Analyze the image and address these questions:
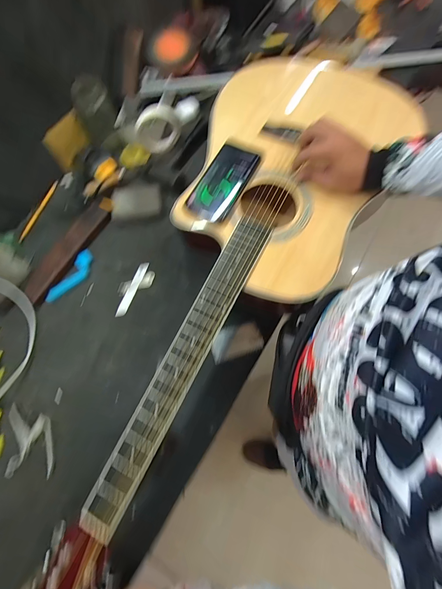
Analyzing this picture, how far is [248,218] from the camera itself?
457mm

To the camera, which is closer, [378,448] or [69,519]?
[378,448]

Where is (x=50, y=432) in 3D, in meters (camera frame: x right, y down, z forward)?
(-0.285, 0.231, 0.469)

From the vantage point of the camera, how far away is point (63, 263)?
570mm

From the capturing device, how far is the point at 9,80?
59.0cm

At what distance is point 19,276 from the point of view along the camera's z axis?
1.831ft

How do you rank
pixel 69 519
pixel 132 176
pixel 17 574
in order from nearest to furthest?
pixel 69 519
pixel 17 574
pixel 132 176

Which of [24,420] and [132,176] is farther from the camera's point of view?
[132,176]

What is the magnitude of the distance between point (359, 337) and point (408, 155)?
0.936ft

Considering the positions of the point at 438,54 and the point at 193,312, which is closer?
the point at 193,312

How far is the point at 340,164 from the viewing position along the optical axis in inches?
16.91

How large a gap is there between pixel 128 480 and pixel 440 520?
340mm

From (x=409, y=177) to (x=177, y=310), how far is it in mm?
425

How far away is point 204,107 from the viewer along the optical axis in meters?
0.72

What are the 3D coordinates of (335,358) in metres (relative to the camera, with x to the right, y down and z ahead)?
(0.111, 0.062, 0.272)

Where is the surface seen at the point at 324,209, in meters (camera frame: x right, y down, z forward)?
(0.171, -0.140, 0.464)

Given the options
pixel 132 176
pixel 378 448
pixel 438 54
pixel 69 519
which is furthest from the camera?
pixel 438 54

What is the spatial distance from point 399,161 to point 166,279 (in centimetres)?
42.7

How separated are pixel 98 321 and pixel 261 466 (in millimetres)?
940

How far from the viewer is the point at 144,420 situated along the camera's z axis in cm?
37.5

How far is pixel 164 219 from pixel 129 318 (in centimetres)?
21.9

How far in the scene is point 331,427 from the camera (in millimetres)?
269

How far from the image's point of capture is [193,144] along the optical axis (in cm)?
72.2
